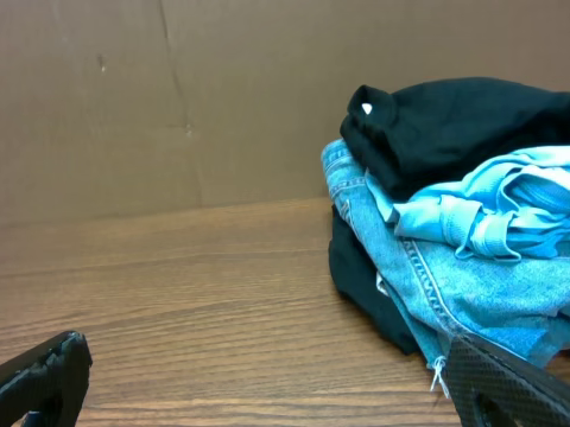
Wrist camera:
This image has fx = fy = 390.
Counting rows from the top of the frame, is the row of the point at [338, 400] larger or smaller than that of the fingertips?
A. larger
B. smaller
A
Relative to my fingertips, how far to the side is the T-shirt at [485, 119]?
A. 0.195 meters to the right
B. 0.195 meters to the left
A
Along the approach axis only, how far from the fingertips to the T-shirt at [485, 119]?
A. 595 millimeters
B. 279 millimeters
B
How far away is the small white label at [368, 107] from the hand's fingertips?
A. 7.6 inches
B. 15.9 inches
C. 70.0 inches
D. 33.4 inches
B
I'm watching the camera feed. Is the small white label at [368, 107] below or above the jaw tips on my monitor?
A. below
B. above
B
